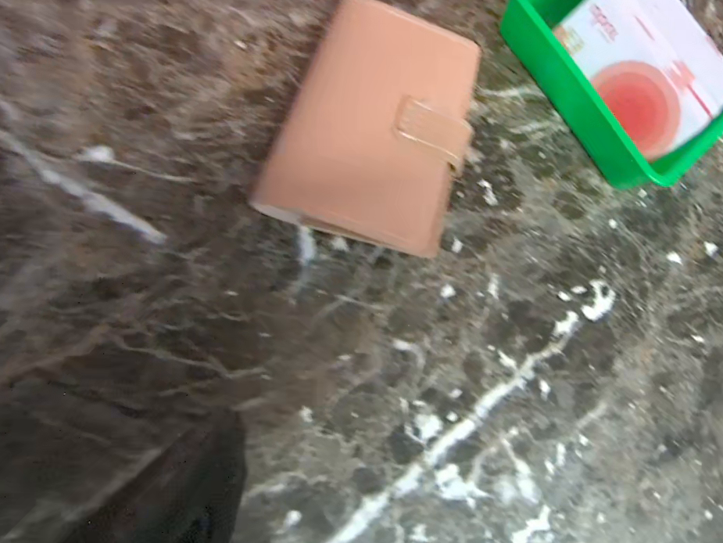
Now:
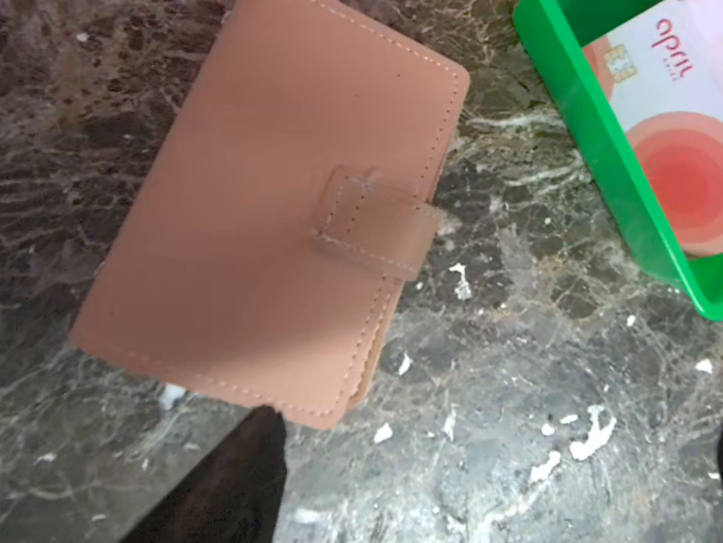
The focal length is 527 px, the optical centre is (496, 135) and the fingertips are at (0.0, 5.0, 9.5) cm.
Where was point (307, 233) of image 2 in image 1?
[393, 132]
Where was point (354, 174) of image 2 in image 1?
[417, 99]
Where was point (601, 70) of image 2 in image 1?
[563, 44]
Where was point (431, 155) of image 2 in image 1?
[461, 92]
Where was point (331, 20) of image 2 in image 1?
[395, 17]
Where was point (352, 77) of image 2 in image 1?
[410, 48]
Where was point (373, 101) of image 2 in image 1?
[423, 61]
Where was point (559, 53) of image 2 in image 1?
[535, 33]
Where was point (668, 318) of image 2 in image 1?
[640, 223]
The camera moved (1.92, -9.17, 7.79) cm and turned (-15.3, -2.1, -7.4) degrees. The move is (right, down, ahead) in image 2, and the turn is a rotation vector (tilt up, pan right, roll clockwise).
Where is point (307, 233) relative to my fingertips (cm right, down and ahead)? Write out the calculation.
Match in image 1: (393, 132)
Lens distortion: small
Corrected for the turn = (393, 132) rotated by (15.3, 2.1, 7.4) degrees = (420, -24)
Disparity in y = -24 - 233 = -257 px
Pixels from centre = -24 - 135 = -159 px
Depth = (focal length * move down - pixels from centre * move ahead) / disparity = (527 * (-9.17) - (-159) * 7.79) / (-257) = (-4832.59 - (-1238.61)) / (-257) = -3593.98 / (-257) = 14.0 cm
Right of the camera: about -5.0 cm
Down from the camera: about 2.4 cm
Offset = (right, down, depth) - fingertips = (-5.0, 2.4, 14.0) - (0.0, 5.0, 9.5) = (-5.0, -2.6, 4.5) cm
Would the fingertips close on that exact spot? no
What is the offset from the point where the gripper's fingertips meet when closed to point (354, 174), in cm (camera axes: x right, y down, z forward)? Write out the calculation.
Match in image 1: (417, 99)
Lens distortion: small
Corrected for the turn = (417, 99) rotated by (15.3, 2.1, 7.4) degrees = (448, -57)
Disparity in y = -57 - 174 = -231 px
Pixels from centre = -57 - 135 = -192 px
Depth = (focal length * move down - pixels from centre * move ahead) / disparity = (527 * (-9.17) - (-192) * 7.79) / (-231) = (-4832.59 - (-1495.68)) / (-231) = -3336.91 / (-231) = 14.4 cm
Right of the camera = (x - centre x) * depth / focal length = (354 - 496) * 14.4 / 527 = -3.9 cm
Down from the camera = (y - centre y) * depth / focal length = (174 - 135) * 14.4 / 527 = 1.1 cm
Offset = (right, down, depth) - fingertips = (-3.9, 1.1, 14.4) - (0.0, 5.0, 9.5) = (-3.9, -3.9, 4.9) cm
Would the fingertips close on that exact spot? no
